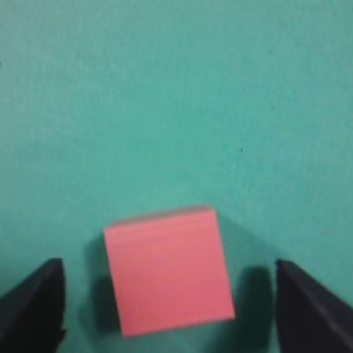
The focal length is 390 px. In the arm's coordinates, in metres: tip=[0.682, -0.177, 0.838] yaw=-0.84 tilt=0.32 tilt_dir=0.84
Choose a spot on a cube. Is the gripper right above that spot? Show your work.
Cube: at (167, 270)
Going straight down, the gripper lands at: (167, 260)
Gap right in the picture ≈ 0.000 m
Gap up in the picture ≈ 0.001 m
Picture right, in the arm's axes = (cos(yaw), sin(yaw)) = (cos(-0.84), sin(-0.84)) = (0.667, -0.745)
Picture up, in the arm's axes = (-sin(yaw), cos(yaw)) = (0.745, 0.667)
Move = gap right * picture right + gap up * picture up = 0.000 * (0.667, -0.745) + 0.001 * (0.745, 0.667) = (0.001, 0.001) m
Goal = tip + move = (0.682, -0.177) + (0.001, 0.001) = (0.683, -0.176) m
Distance to move = sqrt(0.001^2 + 0.001^2) = 0.001 m
Lined up (within 0.02 m)? 0.001 < 0.02, so yes
